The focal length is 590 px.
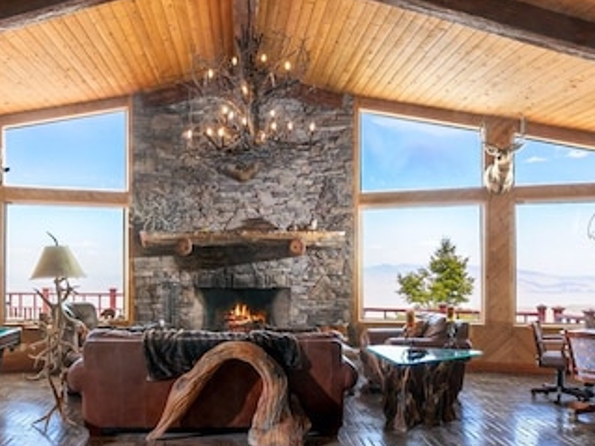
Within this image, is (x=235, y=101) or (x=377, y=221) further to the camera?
(x=377, y=221)

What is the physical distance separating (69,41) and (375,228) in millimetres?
5105

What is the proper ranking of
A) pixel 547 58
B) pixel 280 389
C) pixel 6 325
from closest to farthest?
1. pixel 280 389
2. pixel 547 58
3. pixel 6 325

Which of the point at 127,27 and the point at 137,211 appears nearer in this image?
the point at 127,27

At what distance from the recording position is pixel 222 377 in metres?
5.10

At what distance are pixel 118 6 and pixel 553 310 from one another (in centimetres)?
688

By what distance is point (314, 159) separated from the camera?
8908mm

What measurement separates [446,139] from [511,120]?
0.90m

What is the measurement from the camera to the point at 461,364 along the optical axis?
5.98 m

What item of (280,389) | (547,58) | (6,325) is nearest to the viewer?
(280,389)

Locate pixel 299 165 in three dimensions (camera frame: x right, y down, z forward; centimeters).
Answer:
(1, -88, 892)

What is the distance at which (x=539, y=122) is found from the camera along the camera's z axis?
8.38 meters

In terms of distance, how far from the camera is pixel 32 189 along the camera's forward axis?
821 centimetres

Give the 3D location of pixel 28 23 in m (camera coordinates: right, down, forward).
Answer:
(-2.36, -1.75, 4.96)

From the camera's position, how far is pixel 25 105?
792cm

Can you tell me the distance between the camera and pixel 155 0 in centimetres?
606

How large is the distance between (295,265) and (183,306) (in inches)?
69.5

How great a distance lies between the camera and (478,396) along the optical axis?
6.92 metres

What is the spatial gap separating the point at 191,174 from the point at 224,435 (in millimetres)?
4626

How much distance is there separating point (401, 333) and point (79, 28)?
16.9 ft

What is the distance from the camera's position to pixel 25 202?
8.19 metres

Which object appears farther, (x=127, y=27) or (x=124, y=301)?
(x=124, y=301)

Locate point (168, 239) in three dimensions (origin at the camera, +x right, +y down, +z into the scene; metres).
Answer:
(-1.87, 0.24, 8.45)
